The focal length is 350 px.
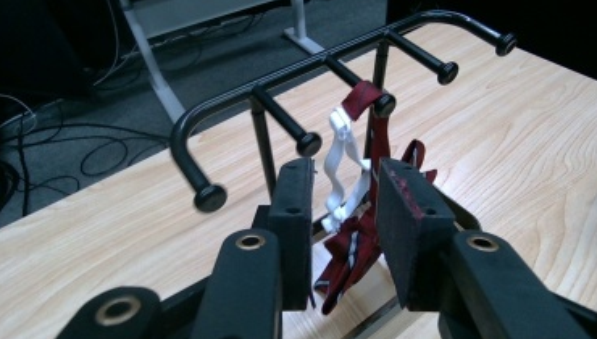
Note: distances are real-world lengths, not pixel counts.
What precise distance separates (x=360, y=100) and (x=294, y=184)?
0.09 m

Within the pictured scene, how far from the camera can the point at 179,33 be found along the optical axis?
191.8 centimetres

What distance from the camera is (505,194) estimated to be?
1.133ft

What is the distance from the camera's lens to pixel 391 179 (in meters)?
0.09

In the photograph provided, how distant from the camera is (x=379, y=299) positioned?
0.920ft

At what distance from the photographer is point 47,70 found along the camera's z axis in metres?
1.35

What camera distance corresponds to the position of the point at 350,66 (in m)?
0.52

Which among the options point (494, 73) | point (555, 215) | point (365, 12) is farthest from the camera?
point (365, 12)

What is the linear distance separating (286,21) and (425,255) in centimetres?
208.9

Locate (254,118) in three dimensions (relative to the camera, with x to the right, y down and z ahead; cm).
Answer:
(-2.4, -2.8, 19.5)

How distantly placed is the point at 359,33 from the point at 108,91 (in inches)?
50.21

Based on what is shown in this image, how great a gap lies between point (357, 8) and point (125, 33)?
126.1 centimetres

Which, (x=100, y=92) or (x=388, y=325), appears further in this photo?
(x=100, y=92)

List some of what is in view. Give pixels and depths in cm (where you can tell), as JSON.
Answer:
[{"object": "white plastic clip", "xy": [341, 163]}, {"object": "dark red strap", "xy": [362, 97], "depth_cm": 16.9}]

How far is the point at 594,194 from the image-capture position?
1.101 feet

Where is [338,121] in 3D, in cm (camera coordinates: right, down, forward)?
(2.0, -2.4, 17.5)

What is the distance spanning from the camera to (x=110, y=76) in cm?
173.9

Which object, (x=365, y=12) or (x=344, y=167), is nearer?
(x=344, y=167)
